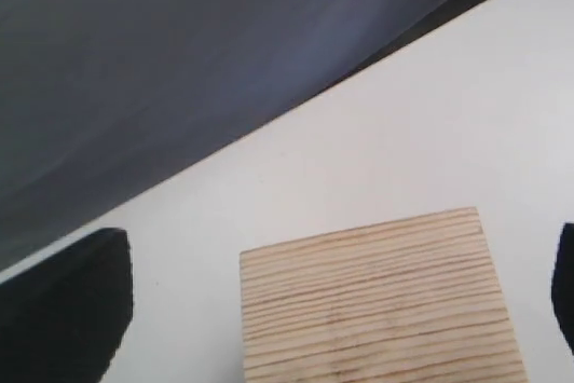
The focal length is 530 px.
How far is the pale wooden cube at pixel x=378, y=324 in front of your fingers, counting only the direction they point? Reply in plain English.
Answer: Moving straight along its axis, the tool tip reaches the level of the pale wooden cube at pixel x=378, y=324 after 2.9 cm.
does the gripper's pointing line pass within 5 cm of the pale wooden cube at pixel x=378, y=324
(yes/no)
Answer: yes
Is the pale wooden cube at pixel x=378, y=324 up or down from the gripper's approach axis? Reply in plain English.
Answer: For pointing at the pale wooden cube at pixel x=378, y=324, the required vertical shift in the gripper frame is down.
